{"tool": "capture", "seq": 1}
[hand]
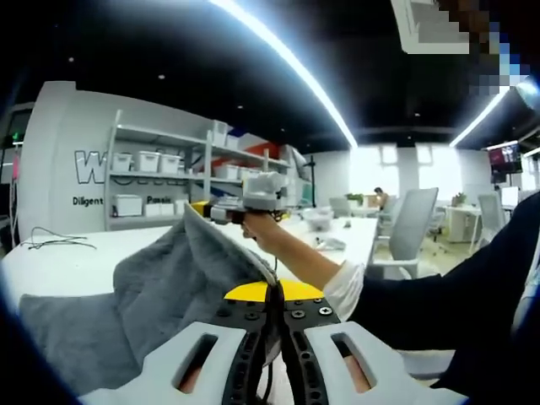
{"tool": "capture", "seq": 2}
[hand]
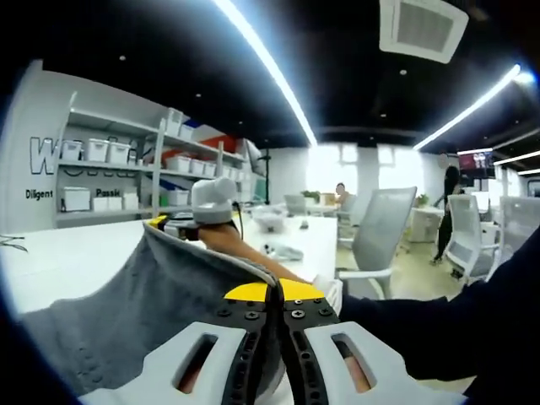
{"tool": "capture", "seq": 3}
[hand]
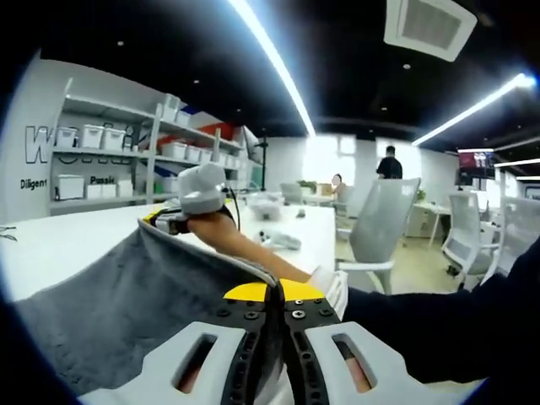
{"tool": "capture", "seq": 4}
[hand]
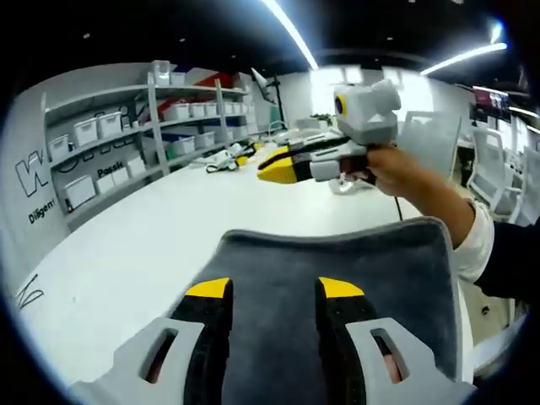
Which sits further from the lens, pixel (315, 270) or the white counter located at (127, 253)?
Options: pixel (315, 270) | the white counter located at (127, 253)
the white counter located at (127, 253)
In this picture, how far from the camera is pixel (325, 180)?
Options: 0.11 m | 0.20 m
0.20 m
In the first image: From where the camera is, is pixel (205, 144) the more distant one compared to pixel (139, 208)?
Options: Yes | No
Yes
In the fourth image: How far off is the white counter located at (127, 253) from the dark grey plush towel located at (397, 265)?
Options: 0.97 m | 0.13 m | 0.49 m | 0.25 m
0.49 m
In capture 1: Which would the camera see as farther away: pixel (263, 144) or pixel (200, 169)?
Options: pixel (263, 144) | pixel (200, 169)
pixel (263, 144)
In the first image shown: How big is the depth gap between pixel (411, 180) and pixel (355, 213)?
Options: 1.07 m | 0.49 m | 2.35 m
1.07 m
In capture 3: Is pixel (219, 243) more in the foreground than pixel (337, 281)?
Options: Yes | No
No
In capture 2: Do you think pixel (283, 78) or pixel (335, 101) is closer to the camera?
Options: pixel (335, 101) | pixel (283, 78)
pixel (283, 78)
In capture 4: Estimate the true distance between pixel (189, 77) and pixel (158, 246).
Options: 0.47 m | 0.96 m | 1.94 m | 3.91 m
3.91 m
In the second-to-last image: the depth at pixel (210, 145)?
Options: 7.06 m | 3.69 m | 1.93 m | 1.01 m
3.69 m
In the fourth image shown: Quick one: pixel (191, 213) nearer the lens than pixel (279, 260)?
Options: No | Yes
No
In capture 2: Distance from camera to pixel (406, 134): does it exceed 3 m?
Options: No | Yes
Yes
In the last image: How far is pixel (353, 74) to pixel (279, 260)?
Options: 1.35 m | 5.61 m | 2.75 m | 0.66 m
5.61 m
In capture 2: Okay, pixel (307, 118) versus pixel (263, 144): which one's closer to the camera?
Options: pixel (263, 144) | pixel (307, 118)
pixel (307, 118)
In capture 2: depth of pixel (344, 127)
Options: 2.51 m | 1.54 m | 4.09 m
4.09 m
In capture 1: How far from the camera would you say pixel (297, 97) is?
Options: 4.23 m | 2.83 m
2.83 m
